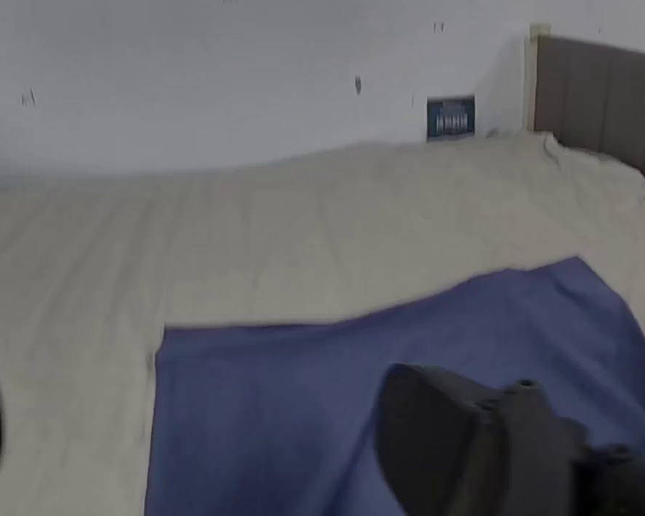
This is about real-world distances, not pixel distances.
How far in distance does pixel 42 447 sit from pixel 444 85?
4.230 ft

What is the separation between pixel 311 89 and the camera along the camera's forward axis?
3.602ft

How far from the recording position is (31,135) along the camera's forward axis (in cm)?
96.5

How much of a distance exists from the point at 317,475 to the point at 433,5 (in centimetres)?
118.4

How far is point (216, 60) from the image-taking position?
0.994 m

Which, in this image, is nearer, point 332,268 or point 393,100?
point 332,268

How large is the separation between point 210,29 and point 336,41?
0.350 metres

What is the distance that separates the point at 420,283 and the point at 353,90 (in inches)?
28.14

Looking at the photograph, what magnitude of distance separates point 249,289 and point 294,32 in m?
0.761

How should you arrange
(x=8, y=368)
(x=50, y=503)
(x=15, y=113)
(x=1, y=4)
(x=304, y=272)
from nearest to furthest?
1. (x=50, y=503)
2. (x=8, y=368)
3. (x=304, y=272)
4. (x=1, y=4)
5. (x=15, y=113)

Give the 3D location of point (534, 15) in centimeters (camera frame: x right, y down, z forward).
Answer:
(75.9, -71.6, 112.8)

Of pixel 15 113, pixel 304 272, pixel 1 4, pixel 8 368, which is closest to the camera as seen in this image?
pixel 8 368

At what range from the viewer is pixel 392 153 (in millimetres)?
1106

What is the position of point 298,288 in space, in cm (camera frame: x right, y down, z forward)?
(-3.5, 4.4, 61.2)

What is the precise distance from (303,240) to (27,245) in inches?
21.65

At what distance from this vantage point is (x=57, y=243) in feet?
2.304

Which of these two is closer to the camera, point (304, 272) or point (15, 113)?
point (304, 272)

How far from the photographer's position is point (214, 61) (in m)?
0.994

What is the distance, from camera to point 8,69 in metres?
0.845

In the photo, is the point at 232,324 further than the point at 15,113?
No

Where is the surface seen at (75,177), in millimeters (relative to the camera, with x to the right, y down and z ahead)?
(-714, -221, 1040)

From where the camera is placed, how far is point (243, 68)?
1.023m

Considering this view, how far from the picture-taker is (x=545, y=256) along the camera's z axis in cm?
66.0
